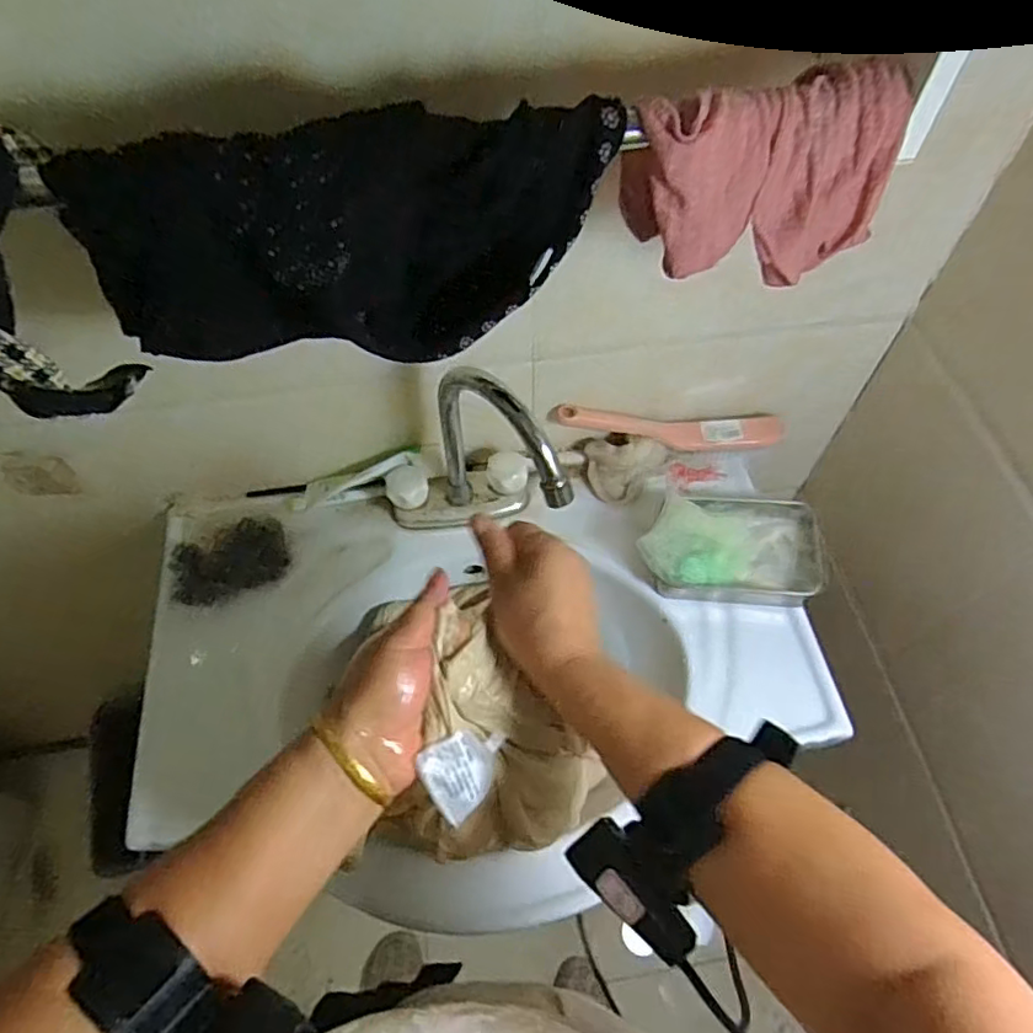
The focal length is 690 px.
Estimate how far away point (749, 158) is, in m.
0.356
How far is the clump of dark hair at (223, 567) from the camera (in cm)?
67.0
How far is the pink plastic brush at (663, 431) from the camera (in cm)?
72.6
